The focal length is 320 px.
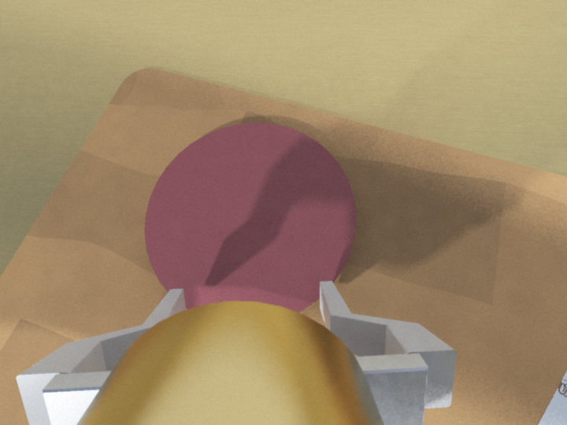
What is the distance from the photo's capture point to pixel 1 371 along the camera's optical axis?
0.140 meters

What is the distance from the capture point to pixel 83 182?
168mm

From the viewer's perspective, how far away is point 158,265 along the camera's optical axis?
14.6 cm

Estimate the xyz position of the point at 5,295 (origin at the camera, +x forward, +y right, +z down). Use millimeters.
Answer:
(151, -130, 39)

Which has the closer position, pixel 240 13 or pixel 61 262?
pixel 61 262

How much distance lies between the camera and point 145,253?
15.3cm

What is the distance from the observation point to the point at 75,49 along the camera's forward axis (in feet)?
0.659

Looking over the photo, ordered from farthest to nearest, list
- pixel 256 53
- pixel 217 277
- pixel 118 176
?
1. pixel 256 53
2. pixel 118 176
3. pixel 217 277

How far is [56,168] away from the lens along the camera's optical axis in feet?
0.570

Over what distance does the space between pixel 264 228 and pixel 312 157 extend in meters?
0.042

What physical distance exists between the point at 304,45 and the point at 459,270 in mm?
147

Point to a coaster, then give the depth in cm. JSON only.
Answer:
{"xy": [250, 218], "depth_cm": 15.0}

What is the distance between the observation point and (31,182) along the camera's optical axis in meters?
0.172

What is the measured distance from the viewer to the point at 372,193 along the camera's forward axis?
15.4 centimetres

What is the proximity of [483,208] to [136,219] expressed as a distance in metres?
0.164

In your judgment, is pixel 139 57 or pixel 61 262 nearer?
pixel 61 262

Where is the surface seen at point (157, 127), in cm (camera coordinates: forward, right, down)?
(17.6, -6.8, -4.6)

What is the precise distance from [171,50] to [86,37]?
59 mm
